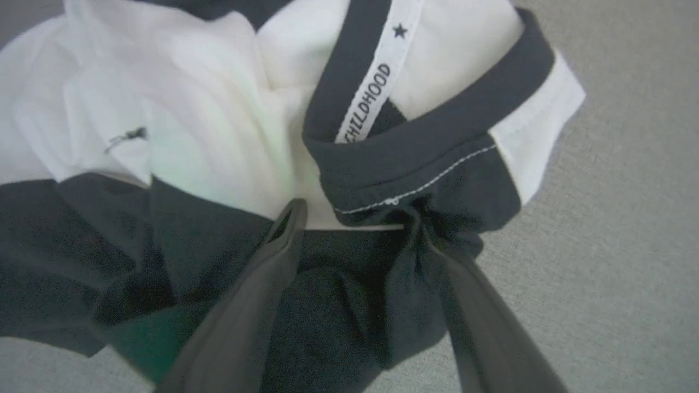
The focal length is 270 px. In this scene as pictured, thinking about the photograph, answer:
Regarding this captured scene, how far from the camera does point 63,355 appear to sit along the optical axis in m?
0.138

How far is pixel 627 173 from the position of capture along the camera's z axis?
16.4cm

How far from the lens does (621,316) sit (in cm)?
16.2

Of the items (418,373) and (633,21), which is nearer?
(418,373)

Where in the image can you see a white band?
(383, 77)

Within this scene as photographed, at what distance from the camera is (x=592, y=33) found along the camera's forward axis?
166 millimetres

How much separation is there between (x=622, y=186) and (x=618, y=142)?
0.029m

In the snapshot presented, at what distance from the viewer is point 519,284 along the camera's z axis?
0.155 m

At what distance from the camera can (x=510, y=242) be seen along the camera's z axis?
154mm

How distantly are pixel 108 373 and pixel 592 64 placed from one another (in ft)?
1.125

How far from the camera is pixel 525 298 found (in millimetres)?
155

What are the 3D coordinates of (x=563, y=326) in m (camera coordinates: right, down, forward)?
(0.132, 0.086, 0.158)

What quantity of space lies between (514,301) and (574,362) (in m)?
0.063

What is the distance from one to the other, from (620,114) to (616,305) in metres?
0.123

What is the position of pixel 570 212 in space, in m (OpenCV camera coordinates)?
(0.135, 0.016, 0.158)

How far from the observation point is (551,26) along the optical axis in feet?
0.531
